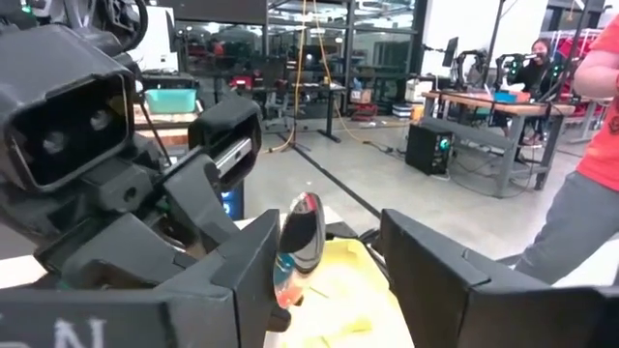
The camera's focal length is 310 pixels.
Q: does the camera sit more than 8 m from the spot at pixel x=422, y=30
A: No.
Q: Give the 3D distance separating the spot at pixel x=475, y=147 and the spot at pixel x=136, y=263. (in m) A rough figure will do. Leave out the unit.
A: 4.0
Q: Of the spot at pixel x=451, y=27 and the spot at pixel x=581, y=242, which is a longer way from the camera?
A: spot at pixel x=451, y=27
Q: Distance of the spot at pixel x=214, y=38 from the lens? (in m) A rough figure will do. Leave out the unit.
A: 3.9
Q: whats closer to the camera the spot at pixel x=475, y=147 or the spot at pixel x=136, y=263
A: spot at pixel x=136, y=263
